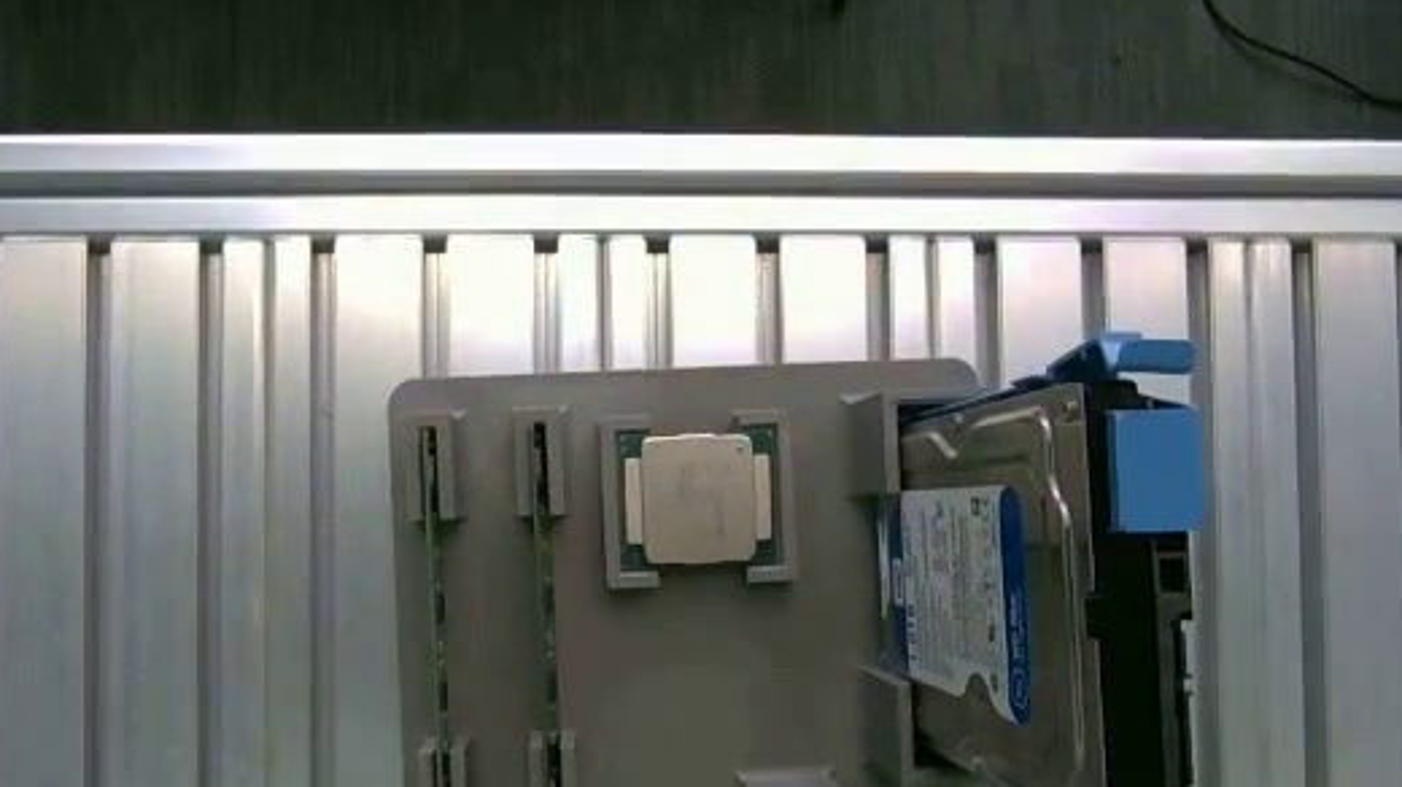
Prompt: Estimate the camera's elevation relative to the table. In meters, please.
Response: The camera is at 0.380 meters.

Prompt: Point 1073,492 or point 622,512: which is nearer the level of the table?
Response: It's point 622,512.

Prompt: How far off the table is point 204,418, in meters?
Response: It's 0.000 meters up.

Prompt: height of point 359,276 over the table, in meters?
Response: It's 0.000 meters up.

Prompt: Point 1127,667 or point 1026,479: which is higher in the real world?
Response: It's point 1127,667.

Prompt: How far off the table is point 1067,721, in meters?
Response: It's 0.145 meters up.

